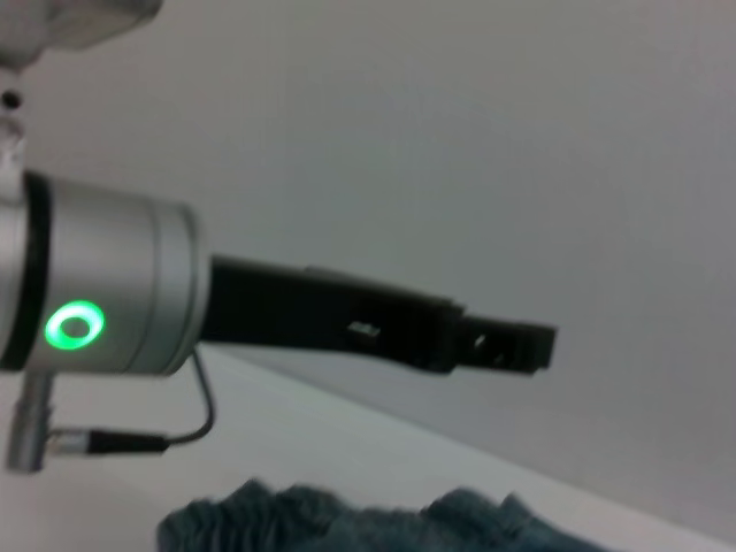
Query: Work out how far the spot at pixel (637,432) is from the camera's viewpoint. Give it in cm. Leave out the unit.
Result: 42.6
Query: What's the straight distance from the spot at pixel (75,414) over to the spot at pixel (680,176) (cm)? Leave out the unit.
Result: 44.7
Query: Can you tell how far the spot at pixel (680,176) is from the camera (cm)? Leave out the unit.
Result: 40.3
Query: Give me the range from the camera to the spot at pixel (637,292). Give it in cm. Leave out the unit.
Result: 42.3
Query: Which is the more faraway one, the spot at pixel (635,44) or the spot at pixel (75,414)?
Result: spot at pixel (75,414)
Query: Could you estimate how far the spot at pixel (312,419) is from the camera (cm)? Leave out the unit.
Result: 54.1
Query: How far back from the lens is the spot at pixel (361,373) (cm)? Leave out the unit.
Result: 57.6
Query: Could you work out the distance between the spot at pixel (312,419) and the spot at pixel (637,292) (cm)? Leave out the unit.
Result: 25.9
